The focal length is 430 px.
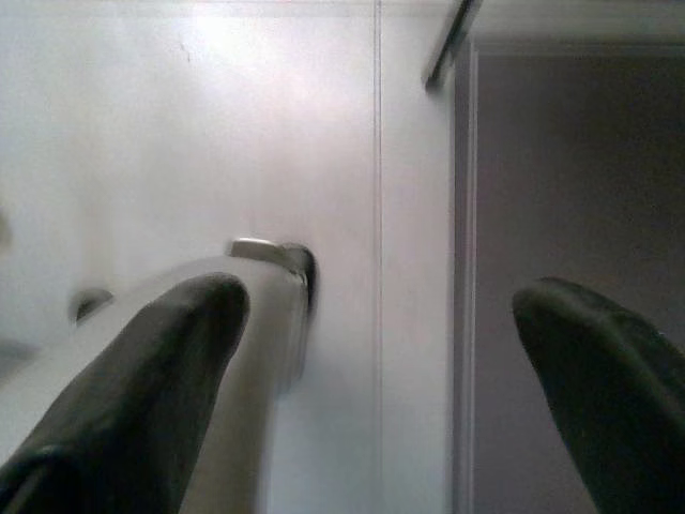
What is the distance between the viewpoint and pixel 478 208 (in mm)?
606

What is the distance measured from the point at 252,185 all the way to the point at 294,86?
0.509ft

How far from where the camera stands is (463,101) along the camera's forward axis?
1.937ft

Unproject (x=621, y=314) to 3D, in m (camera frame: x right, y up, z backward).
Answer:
(0.048, -0.011, -0.074)

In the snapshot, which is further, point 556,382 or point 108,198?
point 108,198

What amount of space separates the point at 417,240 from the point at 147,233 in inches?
15.58

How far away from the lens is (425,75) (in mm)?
621

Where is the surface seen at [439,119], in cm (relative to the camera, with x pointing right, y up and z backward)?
(14.1, 19.3, -63.1)

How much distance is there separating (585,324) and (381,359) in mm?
598

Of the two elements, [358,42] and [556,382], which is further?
[358,42]

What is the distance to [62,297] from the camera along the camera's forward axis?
632mm

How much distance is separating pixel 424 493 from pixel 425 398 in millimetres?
153

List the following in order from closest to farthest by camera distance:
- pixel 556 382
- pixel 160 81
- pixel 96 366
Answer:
pixel 96 366
pixel 556 382
pixel 160 81

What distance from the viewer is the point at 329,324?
643 mm

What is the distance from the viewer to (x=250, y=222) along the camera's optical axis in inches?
24.92

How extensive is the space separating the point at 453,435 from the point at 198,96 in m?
0.628

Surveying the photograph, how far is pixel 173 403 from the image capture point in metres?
0.067

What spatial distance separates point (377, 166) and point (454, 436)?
1.368 ft

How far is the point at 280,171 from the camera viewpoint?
629 millimetres

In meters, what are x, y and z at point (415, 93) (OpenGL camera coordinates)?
(0.106, 0.229, -0.627)

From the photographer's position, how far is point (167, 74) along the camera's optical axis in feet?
2.009

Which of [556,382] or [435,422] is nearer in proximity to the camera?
[556,382]

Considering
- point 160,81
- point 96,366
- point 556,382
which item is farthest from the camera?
point 160,81
